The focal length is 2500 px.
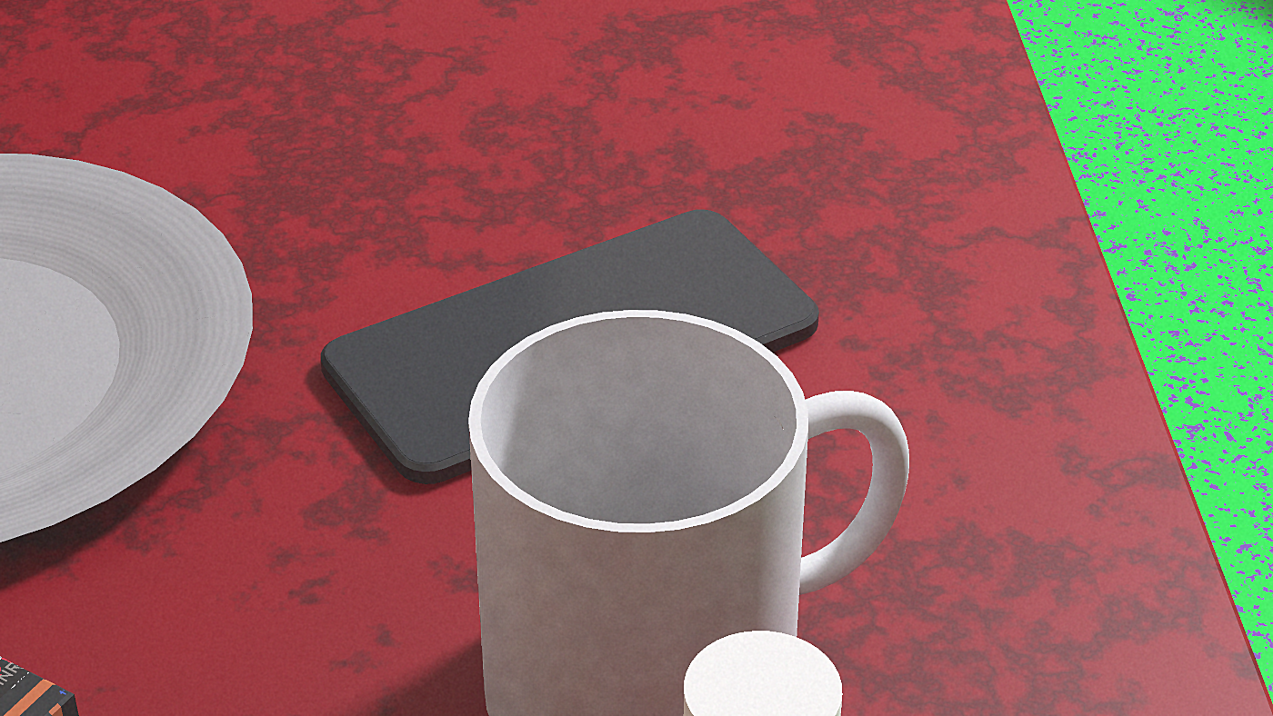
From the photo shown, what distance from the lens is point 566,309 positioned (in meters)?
0.813

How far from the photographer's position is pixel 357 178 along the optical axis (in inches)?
34.80

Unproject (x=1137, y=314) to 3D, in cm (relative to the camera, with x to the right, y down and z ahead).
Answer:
(41.0, -3.5, 204.6)

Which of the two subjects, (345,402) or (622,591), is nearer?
(622,591)

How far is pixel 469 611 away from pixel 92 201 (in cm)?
22.9

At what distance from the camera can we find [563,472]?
692mm

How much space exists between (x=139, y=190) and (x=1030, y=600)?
13.23 inches

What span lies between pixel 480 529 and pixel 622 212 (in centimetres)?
25.0

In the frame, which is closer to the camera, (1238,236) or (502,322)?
(502,322)

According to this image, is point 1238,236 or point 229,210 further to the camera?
point 1238,236

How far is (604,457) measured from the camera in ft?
2.280

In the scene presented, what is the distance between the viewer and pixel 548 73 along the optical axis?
936 millimetres

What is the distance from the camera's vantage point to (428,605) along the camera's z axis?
2.364 ft

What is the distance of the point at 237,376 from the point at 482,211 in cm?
11.6

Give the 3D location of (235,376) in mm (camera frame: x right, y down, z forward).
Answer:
(-124, 6, 775)

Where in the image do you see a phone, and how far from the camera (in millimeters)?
(466, 332), 804 millimeters

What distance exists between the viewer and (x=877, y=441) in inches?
26.37

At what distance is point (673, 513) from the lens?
2.324 feet
